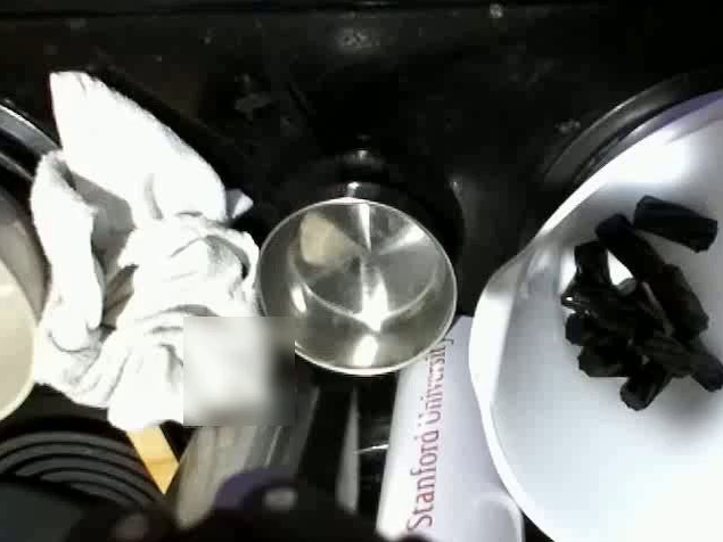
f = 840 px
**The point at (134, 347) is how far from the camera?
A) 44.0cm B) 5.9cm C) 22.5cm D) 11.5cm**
A) 44.0cm

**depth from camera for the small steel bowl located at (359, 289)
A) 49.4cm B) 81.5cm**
A) 49.4cm

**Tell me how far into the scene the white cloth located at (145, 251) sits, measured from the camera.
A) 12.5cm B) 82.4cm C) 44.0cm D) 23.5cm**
C) 44.0cm

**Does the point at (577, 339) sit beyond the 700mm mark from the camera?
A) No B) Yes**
A) No

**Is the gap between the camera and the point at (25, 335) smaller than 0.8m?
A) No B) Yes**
B) Yes

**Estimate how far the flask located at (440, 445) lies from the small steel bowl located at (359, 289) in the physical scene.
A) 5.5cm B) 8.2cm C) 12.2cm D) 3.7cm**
C) 12.2cm

